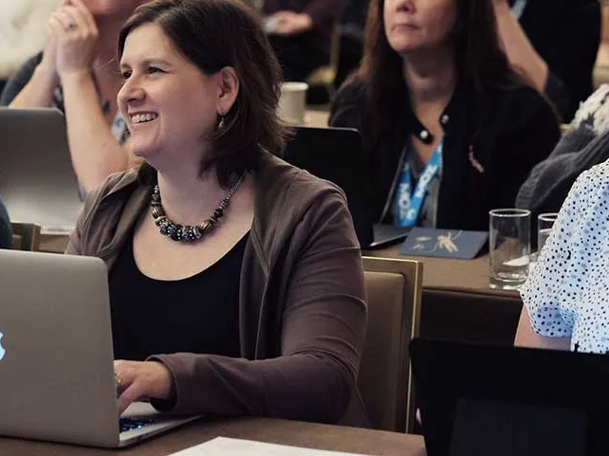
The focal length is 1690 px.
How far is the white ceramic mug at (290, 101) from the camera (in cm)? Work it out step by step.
Edge pixels: (293, 82), (291, 125)
Actual span ≈ 10.8 cm
Span in pixels = sqrt((293 - 291)^2 + (125 - 82)^2) = 43 px
Depth = focal length * actual span / span in pixels = 1690 * 10.8 / 43 = 424.5 cm
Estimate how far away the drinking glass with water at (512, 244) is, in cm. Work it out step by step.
Edge pixels: (509, 208), (509, 290)
Actual span ≈ 15.2 cm
Span in pixels = 290 - 208 = 82 px
Depth = focal length * actual span / span in pixels = 1690 * 15.2 / 82 = 313.3 cm
